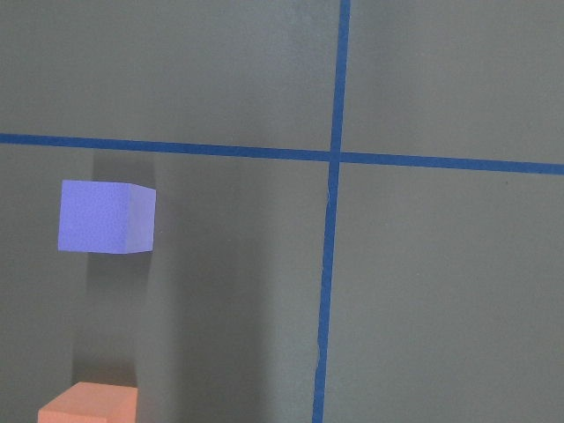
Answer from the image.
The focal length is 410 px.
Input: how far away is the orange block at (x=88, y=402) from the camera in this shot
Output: roughly 36.5 cm
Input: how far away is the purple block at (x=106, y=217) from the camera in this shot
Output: roughly 34.7 cm
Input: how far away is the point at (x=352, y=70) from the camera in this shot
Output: roughly 39.9 cm
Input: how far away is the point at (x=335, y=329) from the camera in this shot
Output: roughly 39.4 cm
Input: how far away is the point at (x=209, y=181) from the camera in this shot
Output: roughly 40.4 cm
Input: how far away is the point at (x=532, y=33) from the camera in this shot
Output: roughly 39.0 cm
